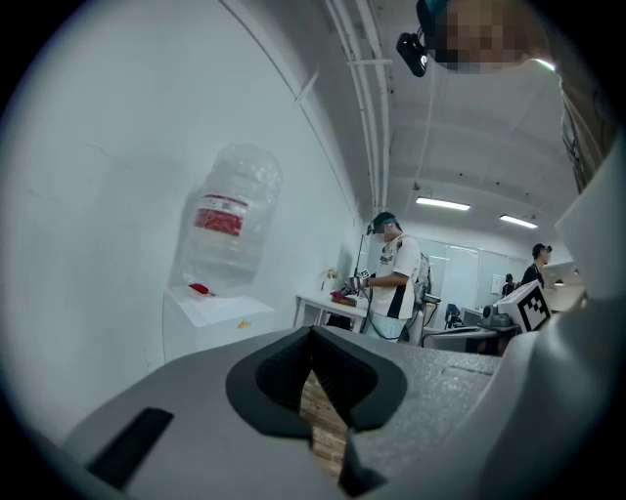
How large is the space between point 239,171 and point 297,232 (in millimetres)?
790

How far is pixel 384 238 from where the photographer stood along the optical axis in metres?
1.236

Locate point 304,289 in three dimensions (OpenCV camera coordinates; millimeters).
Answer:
(-74, 381, 1407)

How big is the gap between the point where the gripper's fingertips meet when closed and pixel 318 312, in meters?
1.914

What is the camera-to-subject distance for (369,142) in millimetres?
1615

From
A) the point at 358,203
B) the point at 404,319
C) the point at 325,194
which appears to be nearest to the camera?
the point at 404,319

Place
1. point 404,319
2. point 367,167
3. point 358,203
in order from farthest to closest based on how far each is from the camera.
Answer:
point 358,203
point 367,167
point 404,319

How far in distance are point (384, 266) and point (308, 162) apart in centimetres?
107.1

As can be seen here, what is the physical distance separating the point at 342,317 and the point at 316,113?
101.12 inches

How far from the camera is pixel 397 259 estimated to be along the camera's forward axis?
1024 millimetres

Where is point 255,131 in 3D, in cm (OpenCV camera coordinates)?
(-29.0, -61.5, 60.8)

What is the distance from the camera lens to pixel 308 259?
139.3cm

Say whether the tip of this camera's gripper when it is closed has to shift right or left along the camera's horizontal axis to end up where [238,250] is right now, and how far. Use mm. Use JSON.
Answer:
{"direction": "left", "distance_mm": 223}

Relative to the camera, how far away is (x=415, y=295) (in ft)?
3.275

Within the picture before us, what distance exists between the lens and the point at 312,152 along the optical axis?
44.94 inches

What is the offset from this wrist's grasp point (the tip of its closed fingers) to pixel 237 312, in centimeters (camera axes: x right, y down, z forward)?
(-22.6, 12.9, 27.4)

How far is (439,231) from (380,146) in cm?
321.2

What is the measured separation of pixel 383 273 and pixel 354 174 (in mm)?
2173

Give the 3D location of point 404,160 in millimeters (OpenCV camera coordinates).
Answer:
(2067, -2028, 2691)

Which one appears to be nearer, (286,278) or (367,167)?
(286,278)

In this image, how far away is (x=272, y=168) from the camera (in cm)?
43.2

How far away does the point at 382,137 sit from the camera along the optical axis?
1542mm

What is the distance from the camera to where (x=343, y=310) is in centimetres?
111.1

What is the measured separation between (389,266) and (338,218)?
45.65 inches

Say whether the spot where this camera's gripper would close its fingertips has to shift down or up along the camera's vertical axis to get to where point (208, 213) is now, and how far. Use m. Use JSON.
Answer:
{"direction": "up", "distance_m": 0.159}

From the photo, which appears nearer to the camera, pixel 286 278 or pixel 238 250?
pixel 238 250

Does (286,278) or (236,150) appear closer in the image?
(236,150)
